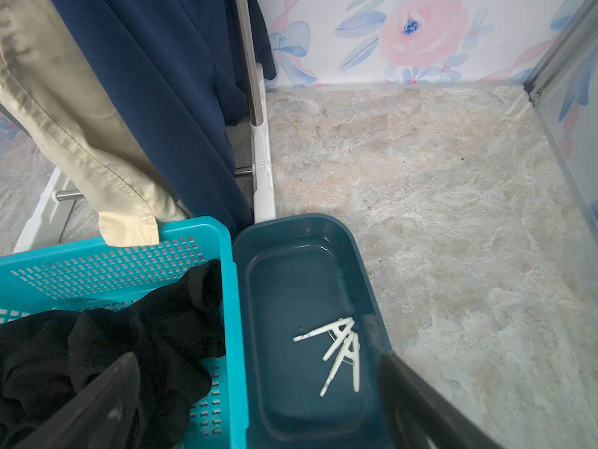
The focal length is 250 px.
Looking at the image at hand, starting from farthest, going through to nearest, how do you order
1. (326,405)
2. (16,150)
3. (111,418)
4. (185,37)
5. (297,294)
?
(16,150), (297,294), (326,405), (185,37), (111,418)

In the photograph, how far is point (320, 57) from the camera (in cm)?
53.8

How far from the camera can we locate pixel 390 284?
0.365 m

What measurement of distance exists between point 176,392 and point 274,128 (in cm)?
43.8

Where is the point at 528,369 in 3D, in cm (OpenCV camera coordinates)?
(25.7, 15.4, 32.8)

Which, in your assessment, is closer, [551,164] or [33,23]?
[33,23]

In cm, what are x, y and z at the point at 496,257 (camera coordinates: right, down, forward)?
(26.7, 4.2, 38.7)

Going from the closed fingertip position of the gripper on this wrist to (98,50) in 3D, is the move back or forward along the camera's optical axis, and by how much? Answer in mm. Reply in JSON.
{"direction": "forward", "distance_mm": 38}

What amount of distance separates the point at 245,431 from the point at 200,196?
210 mm

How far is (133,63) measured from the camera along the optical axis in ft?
0.499

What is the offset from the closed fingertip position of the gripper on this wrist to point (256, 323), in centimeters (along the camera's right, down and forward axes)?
(-4.7, 7.4, 24.2)

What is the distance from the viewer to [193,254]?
32.7cm

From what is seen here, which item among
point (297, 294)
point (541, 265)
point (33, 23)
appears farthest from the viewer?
point (541, 265)

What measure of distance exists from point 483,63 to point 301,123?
0.364 metres

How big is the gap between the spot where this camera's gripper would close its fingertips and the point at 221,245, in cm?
20.6

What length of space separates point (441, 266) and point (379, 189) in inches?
5.47

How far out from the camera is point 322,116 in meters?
0.518

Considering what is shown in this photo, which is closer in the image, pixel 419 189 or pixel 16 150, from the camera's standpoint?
pixel 419 189

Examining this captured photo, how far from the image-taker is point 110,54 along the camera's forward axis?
139 millimetres

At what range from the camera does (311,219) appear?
351 mm

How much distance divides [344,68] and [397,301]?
451 mm

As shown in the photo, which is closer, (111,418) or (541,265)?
(111,418)

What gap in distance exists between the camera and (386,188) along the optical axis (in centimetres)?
43.7

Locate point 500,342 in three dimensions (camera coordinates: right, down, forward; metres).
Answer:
(0.237, 0.132, 0.339)

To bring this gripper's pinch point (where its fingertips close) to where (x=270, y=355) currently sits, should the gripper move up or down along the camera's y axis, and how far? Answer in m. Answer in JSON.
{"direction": "down", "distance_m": 0.106}

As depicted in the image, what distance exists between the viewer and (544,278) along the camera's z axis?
37.6 centimetres

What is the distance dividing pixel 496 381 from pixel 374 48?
1.762 feet
